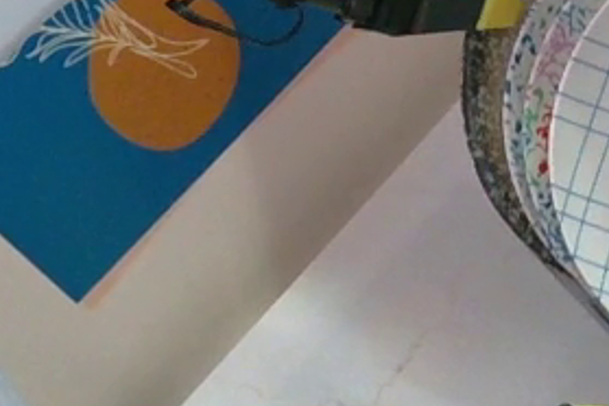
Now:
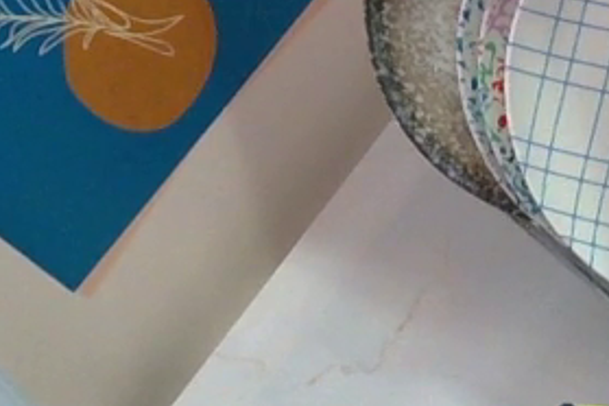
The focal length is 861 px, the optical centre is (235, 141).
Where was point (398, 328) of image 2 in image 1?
[397, 369]
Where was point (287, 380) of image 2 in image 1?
out of view
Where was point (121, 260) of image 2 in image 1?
[126, 276]
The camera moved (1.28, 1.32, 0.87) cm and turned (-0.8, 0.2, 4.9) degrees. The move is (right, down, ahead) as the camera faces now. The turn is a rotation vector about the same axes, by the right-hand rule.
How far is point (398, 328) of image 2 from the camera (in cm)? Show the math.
Match in image 1: (397, 369)
Lens distortion: small
Corrected for the turn = (397, 369) rotated by (0.8, -0.2, -4.9) degrees = (412, 342)
Shift in x = 412 − 398 = 14 px
Pixels from centre = 412 − 235 = 177 px
Depth = (focal length × move right − pixels from centre × move ahead) ÷ shift = (861 × 1.28 − 177 × 0.87) ÷ 14 = (1102.08 − 153.99) ÷ 14 = 948.09 ÷ 14 = 67.7 cm
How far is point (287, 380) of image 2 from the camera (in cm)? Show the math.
Match in image 1: out of view, so can't triangulate
Depth ≈ 73.6 cm
